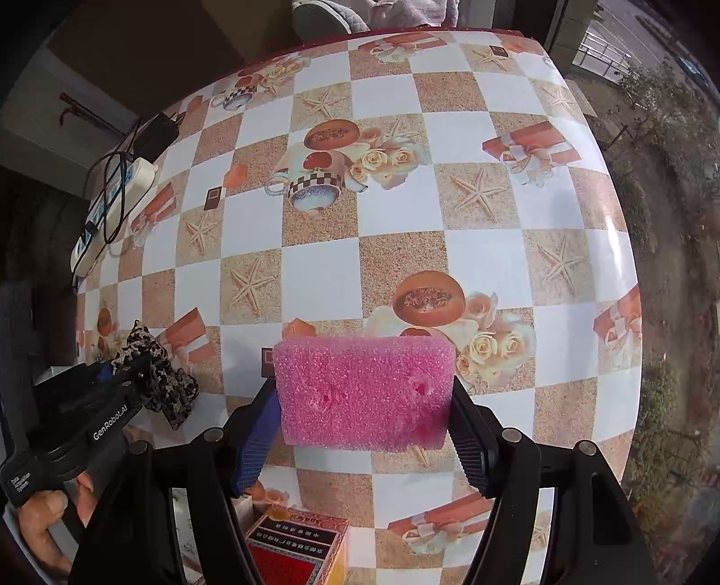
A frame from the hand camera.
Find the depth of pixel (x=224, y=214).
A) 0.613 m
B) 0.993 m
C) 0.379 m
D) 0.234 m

D) 0.234 m

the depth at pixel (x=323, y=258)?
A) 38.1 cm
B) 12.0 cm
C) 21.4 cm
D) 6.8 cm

C) 21.4 cm

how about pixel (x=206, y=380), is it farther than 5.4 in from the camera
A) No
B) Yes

B) Yes

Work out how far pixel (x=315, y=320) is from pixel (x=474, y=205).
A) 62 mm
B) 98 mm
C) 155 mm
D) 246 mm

C) 155 mm

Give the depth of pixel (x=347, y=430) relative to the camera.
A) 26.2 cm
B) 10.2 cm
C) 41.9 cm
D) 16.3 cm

B) 10.2 cm

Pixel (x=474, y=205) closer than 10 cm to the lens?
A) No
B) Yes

A) No

